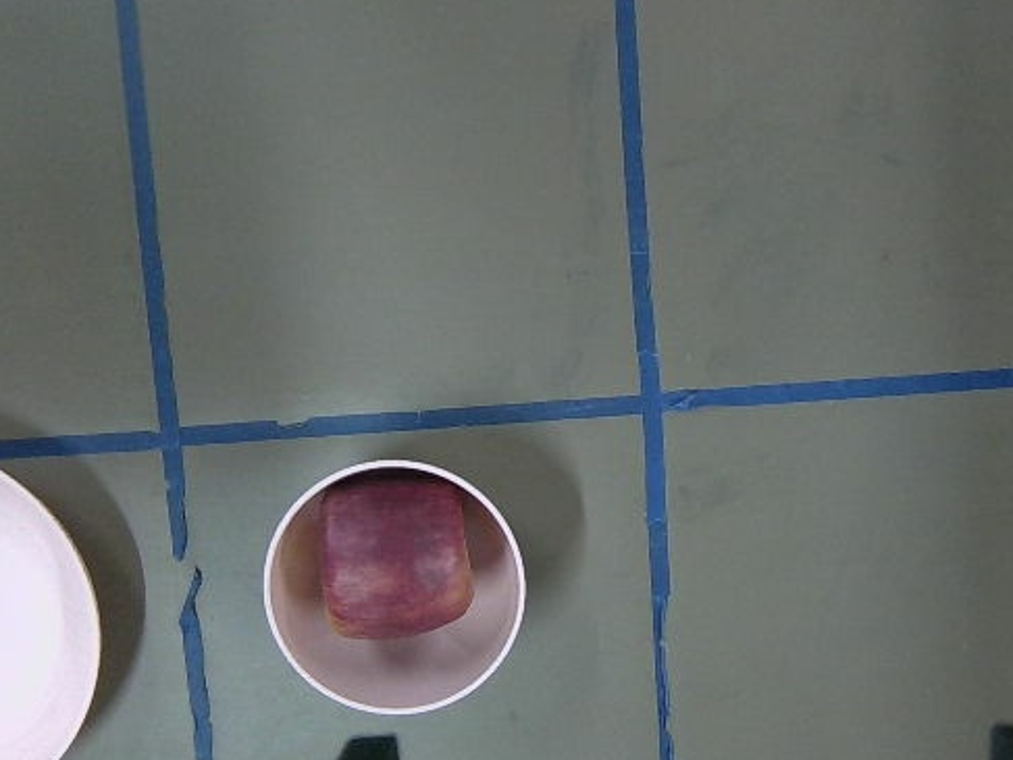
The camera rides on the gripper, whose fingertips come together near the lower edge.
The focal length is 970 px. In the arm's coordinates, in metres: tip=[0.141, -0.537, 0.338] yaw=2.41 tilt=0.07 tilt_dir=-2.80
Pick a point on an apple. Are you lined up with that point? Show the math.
Apple: pixel (394, 563)
Where the gripper would land: (624, 493)
Error right in the image ≈ -0.105 m
Error up in the image ≈ -0.021 m
Image right, in the arm's axes = (cos(yaw), sin(yaw)) = (cos(2.41), sin(2.41)) = (-0.744, 0.668)
Image up, in the arm's axes = (-sin(yaw), cos(yaw)) = (-0.668, -0.744)
Move = error right × image right + error up × image up = -0.105 × (-0.744, 0.668) + (-0.021) × (-0.668, -0.744) = (0.092, -0.055) m
Goal = tip + move = (0.141, -0.537) + (0.092, -0.055) = (0.233, -0.592) m
Length of the move = √(0.092² + (-0.055)²) = 0.107 m
Lined up (within 0.02 m)? 0.107 ≥ 0.02, so no
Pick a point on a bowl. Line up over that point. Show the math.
Bowl: pixel (485, 648)
Where the gripper would land: (624, 493)
Error right in the image ≈ -0.070 m
Error up in the image ≈ -0.070 m
Image right, in the arm's axes = (cos(yaw), sin(yaw)) = (cos(2.41), sin(2.41)) = (-0.744, 0.668)
Image up, in the arm's axes = (-sin(yaw), cos(yaw)) = (-0.668, -0.744)
Move = error right × image right + error up × image up = -0.070 × (-0.744, 0.668) + (-0.070) × (-0.668, -0.744) = (0.099, 0.005) m
Goal = tip + move = (0.141, -0.537) + (0.099, 0.005) = (0.240, -0.532) m
Length of the move = √(0.099² + 0.005²) = 0.099 m
Lined up before the move (within 0.02 m)? 0.099 ≥ 0.02, so no
